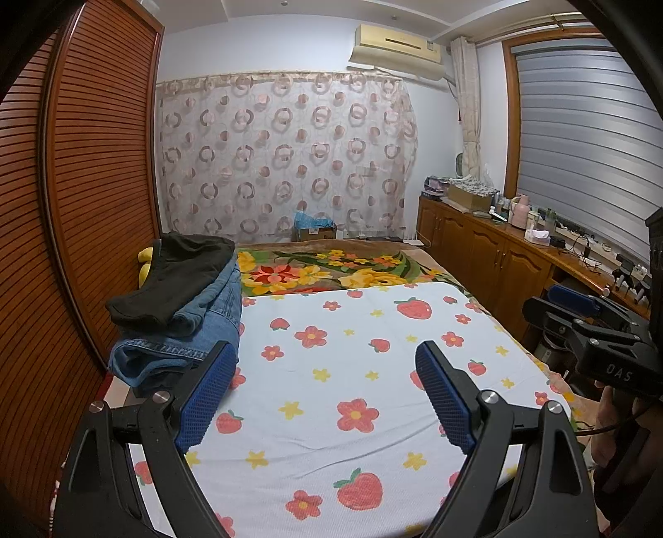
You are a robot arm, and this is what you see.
For this image, determine the depth of the flowered blanket seen at (332, 269). Measure in feet.
4.3 feet.

Camera-to-spot at (474, 358) range in feet?
1.2 feet.

Please tell me the depth of the white strawberry sheet seen at (352, 373) as seen from the camera. Measure in feet.
1.1 feet.

Find the distance between the wooden cabinet seen at (497, 257) and the camera. Measure in feet.
4.6 feet.

From this vantage point, how far off is the spot at (407, 220) in feet?
7.9 feet.

Check whether the distance from the camera to the spot at (321, 159) exceeds 10 feet. (yes/no)
No.

Please give distance of the flowered blanket seen at (332, 269) from the white strawberry sheet seen at (352, 373). Measure in feet.
3.2 feet.

Which one's nearer, the spot at (278, 496) or the spot at (390, 354)?
The spot at (278, 496).

